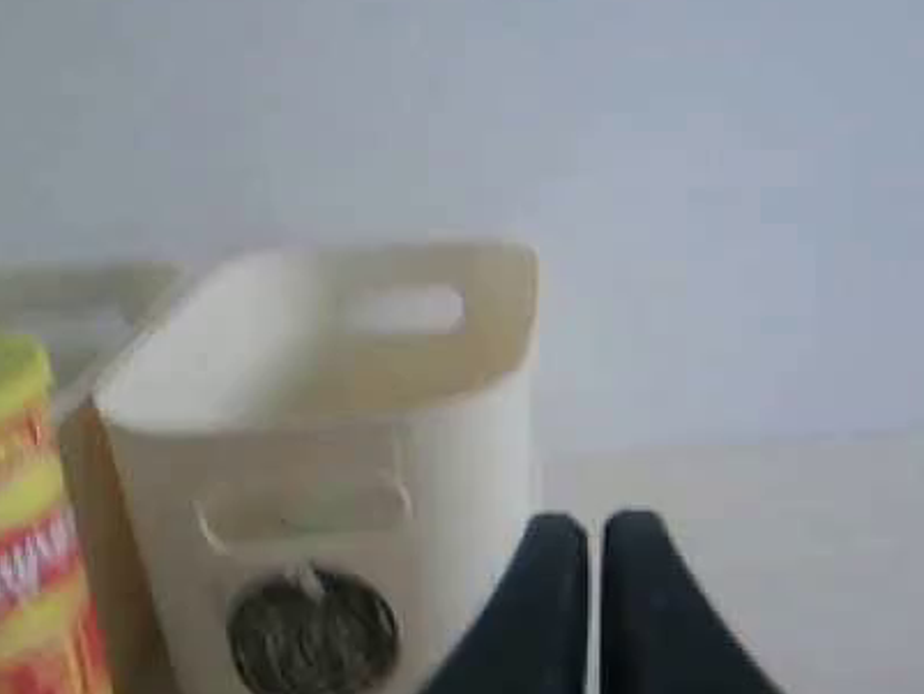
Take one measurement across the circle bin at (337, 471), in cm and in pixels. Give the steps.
Actual span: about 16.5 cm
Edges: (123, 491), (535, 491)
Apparent span = 535 - 123 = 412 px
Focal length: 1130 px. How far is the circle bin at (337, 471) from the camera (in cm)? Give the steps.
Depth = focal length * actual span / apparent span = 1130 * 16.5 / 412 = 45.3 cm
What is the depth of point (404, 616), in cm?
45.7
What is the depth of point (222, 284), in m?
0.62
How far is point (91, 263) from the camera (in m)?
0.66
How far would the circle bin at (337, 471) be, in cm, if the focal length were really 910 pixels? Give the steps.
Depth = focal length * actual span / apparent span = 910 * 16.5 / 412 = 36.4 cm
